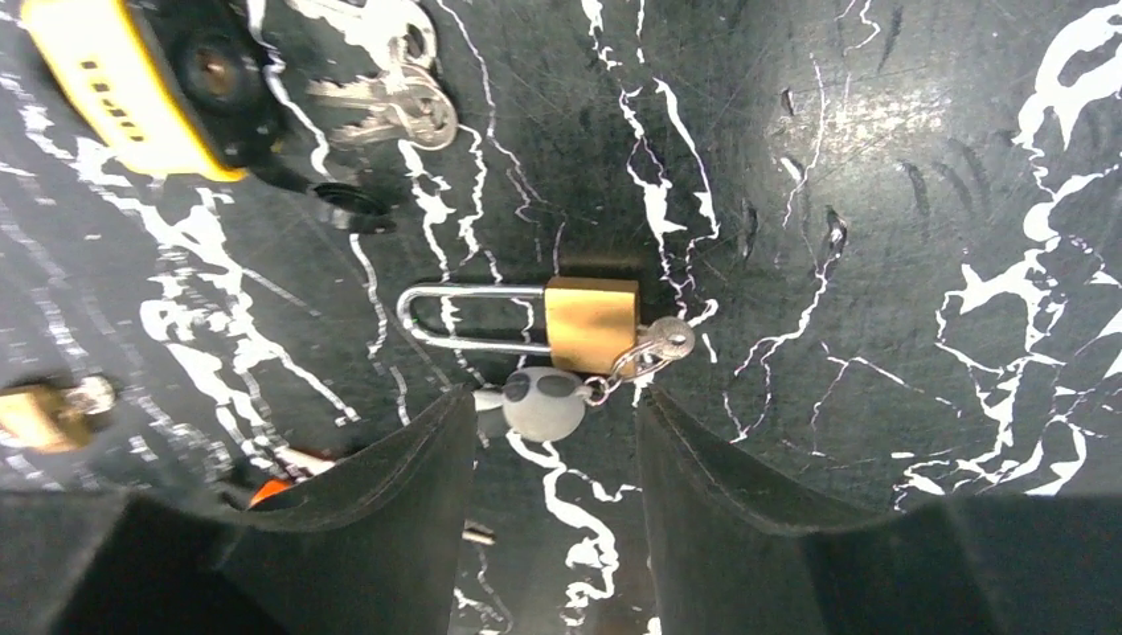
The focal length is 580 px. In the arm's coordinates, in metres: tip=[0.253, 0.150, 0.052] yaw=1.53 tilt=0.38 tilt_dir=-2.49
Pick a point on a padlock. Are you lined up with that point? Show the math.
Padlock: pixel (590, 303)
Where the gripper would land: (575, 341)
Gap right in the picture ≈ 0.004 m
Gap up in the picture ≈ 0.013 m
Picture right, in the arm's axes = (cos(yaw), sin(yaw)) = (cos(1.53), sin(1.53)) = (0.041, 0.999)
Picture up, in the arm's axes = (-sin(yaw), cos(yaw)) = (-0.999, 0.041)
Move = gap right × picture right + gap up × picture up = 0.004 × (0.041, 0.999) + 0.013 × (-0.999, 0.041) = (-0.013, 0.005) m
New position = tip + move = (0.253, 0.150) + (-0.013, 0.005) = (0.240, 0.155) m
Length of the move = √((-0.013)² + 0.005²) = 0.014 m
Lined up (within 0.02 m)? 0.014 < 0.02, so yes
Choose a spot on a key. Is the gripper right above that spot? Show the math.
Key: pixel (376, 25)
Where the gripper would land: (575, 341)
Gap right in the picture ≈ -0.053 m
Gap up in the picture ≈ 0.082 m
Picture right, in the arm's axes = (cos(yaw), sin(yaw)) = (cos(1.53), sin(1.53)) = (0.041, 0.999)
Picture up, in the arm's axes = (-sin(yaw), cos(yaw)) = (-0.999, 0.041)
Move = gap right × picture right + gap up × picture up = -0.053 × (0.041, 0.999) + 0.082 × (-0.999, 0.041) = (-0.084, -0.050) m
New position = tip + move = (0.253, 0.150) + (-0.084, -0.050) = (0.169, 0.100) m
Length of the move = √((-0.084)² + (-0.050)²) = 0.098 m
Lined up (within 0.02 m)? 0.098 ≥ 0.02, so no
